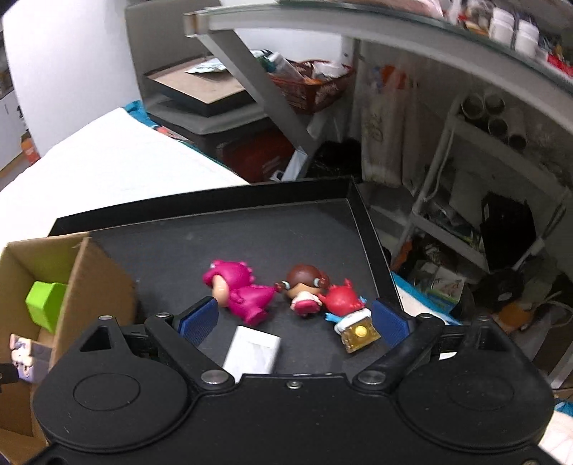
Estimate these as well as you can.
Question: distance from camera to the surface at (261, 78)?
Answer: 40.8 cm

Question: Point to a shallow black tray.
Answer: (358, 200)

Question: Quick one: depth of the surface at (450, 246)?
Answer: 52.9 cm

